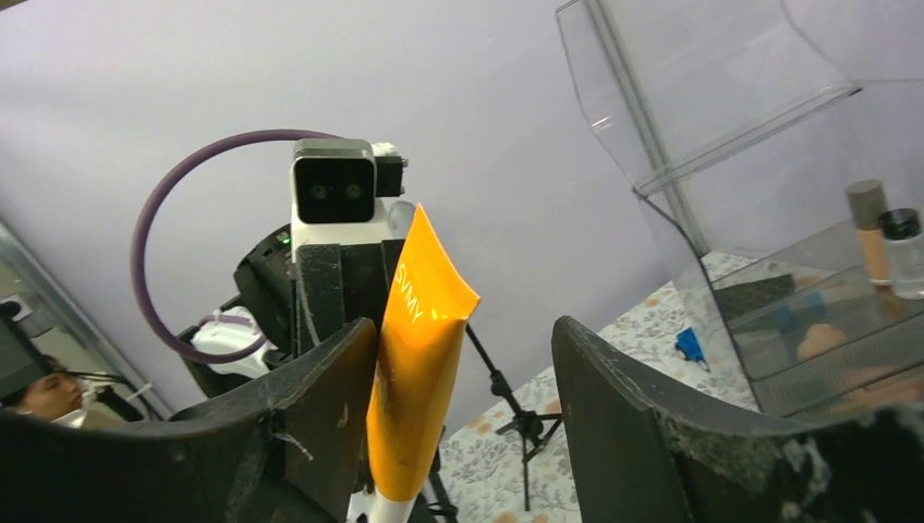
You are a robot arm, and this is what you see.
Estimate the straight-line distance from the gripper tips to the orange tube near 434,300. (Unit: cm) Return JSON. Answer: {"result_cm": 3.4}
